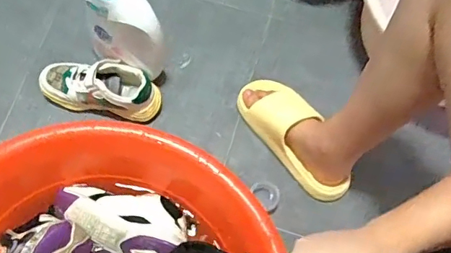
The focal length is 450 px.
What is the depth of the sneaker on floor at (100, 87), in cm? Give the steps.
Endpoints: (38, 77), (162, 98)
Actual size ≈ 22.3 cm
Apparent size = sqrt((162 - 38)^2 + (98 - 77)^2) = 126 px
Depth = focal length * actual size / apparent size = 450 * 22.3 / 126 = 79.6 cm
